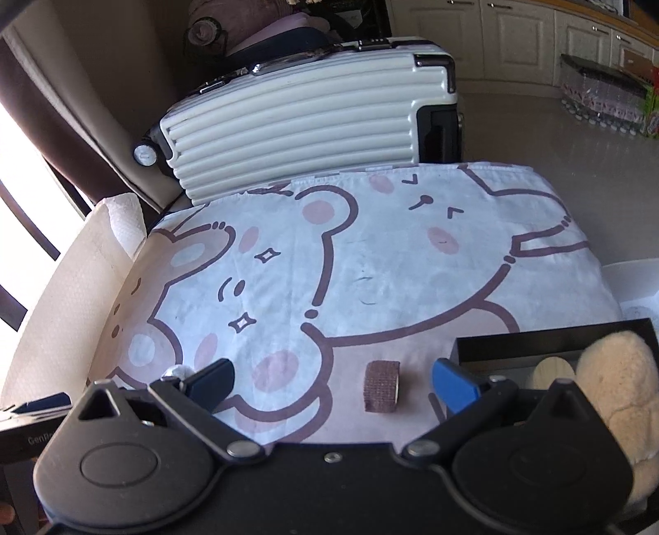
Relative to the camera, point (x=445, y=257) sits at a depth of 31.4 cm.
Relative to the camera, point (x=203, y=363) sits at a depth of 30.8 cm.
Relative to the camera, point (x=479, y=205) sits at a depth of 34.6 cm.
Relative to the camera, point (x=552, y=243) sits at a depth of 29.0 cm.
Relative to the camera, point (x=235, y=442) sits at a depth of 5.8 cm.
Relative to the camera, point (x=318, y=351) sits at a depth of 28.7 cm.
